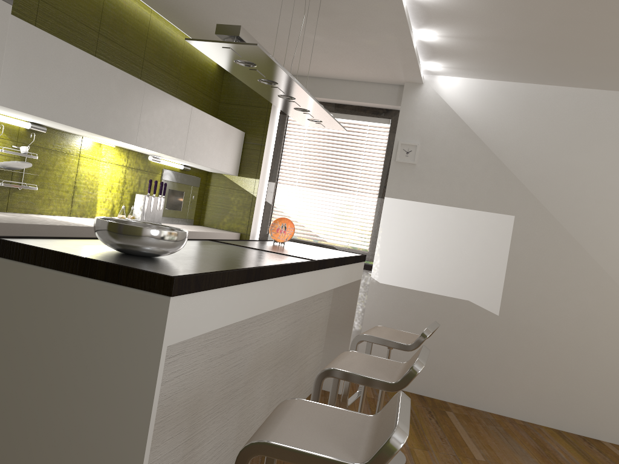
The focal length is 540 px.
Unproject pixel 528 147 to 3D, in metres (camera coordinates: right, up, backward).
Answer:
(1.81, 0.70, -4.43)

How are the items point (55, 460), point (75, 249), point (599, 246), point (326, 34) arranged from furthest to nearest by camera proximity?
point (599, 246)
point (326, 34)
point (75, 249)
point (55, 460)

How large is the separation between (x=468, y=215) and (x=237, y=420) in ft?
9.00

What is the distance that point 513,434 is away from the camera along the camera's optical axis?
159 inches

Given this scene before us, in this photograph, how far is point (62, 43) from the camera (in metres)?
2.86

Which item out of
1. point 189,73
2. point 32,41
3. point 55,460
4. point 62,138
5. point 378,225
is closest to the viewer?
point 55,460

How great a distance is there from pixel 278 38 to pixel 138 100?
4.00ft

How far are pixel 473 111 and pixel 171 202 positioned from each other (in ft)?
8.98

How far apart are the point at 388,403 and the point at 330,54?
321 cm

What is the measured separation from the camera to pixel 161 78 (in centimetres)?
434

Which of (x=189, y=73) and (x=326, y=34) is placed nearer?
(x=326, y=34)

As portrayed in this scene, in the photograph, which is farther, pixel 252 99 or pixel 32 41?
pixel 252 99

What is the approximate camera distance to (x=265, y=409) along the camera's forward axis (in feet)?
10.2

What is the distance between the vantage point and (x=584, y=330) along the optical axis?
4.29 meters

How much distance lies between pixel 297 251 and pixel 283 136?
7.20ft

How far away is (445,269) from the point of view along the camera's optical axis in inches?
181

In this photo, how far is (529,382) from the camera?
4393mm

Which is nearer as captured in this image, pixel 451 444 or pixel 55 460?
pixel 55 460

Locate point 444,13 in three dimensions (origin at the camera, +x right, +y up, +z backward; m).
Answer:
(0.85, 1.37, -3.36)

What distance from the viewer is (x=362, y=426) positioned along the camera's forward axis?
1663 mm

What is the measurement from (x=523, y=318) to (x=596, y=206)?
3.49 ft

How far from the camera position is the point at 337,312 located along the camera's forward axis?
4.30 meters

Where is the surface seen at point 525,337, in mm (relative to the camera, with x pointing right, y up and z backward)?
(1773, -868, -4410)
